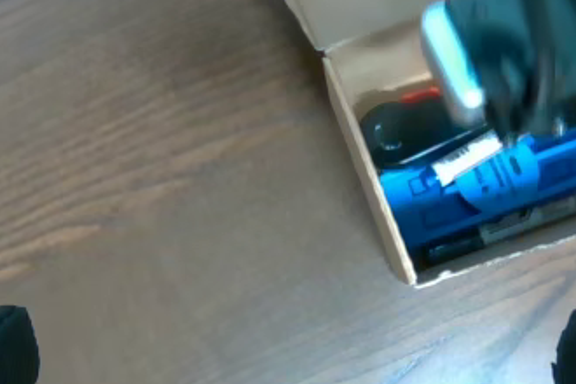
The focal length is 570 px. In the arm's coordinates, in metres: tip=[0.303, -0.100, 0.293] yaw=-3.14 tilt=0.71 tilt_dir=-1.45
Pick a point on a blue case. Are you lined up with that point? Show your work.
Blue case: pixel (555, 164)
Where the gripper would land, going straight down: (330, 296)
Offset right in the picture ≈ 0.147 m
Offset up in the picture ≈ 0.085 m
Picture right, in the arm's axes = (cos(yaw), sin(yaw)) = (cos(-3.14), sin(-3.14)) = (-1.000, -0.002)
Picture up, in the arm's axes = (-sin(yaw), cos(yaw)) = (0.002, -1.000)
Move = offset right · picture right + offset up · picture up = 0.147 · (-1.000, -0.002) + 0.085 · (0.002, -1.000) = (-0.147, -0.085) m
New position = tip + move = (0.303, -0.100) + (-0.147, -0.085) = (0.156, -0.185) m
Length of the move = √((-0.147)² + (-0.085)²) = 0.170 m
Lined up (within 0.02 m)? 0.170 ≥ 0.02, so no
